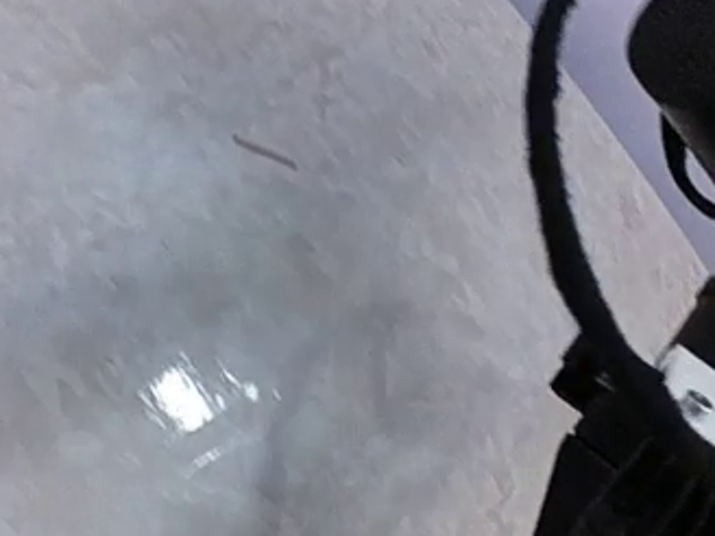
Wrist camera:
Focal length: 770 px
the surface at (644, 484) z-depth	0.13 meters
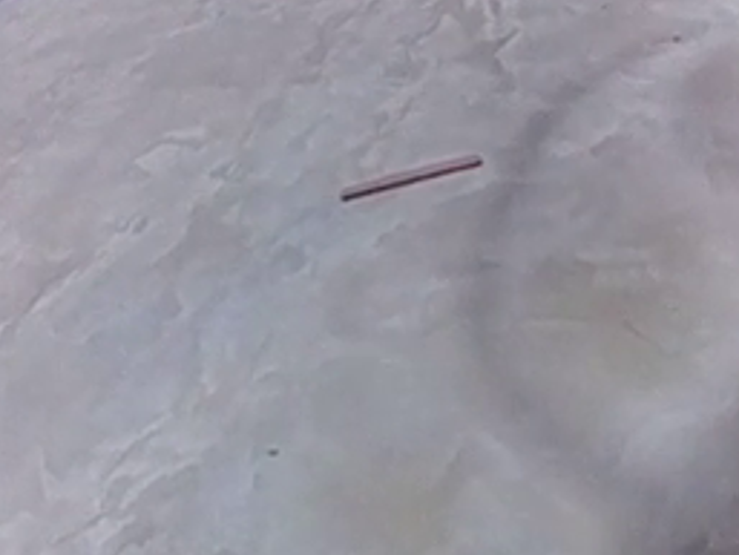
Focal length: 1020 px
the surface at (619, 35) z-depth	0.29 meters
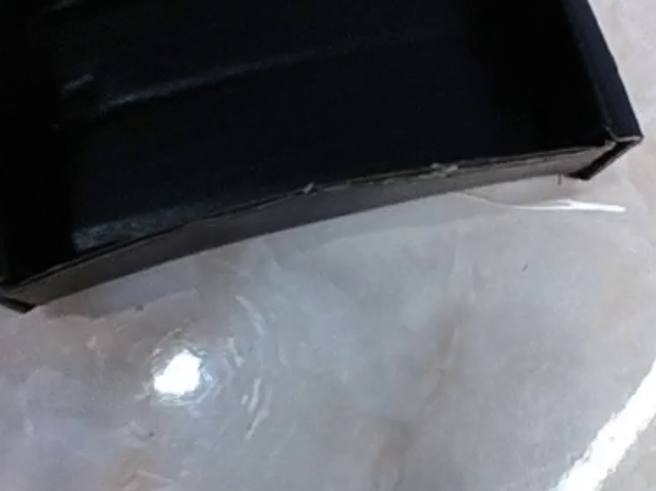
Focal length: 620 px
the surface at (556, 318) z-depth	0.13 meters
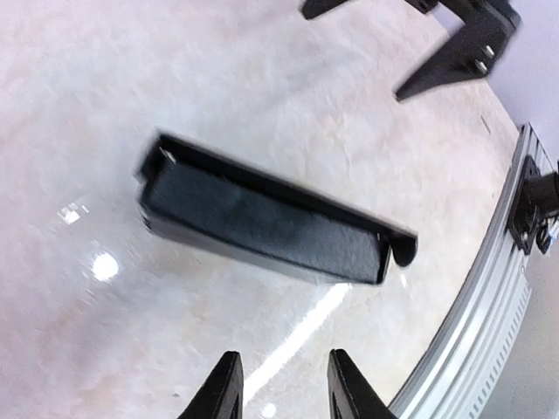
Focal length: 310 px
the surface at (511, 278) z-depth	0.33 meters
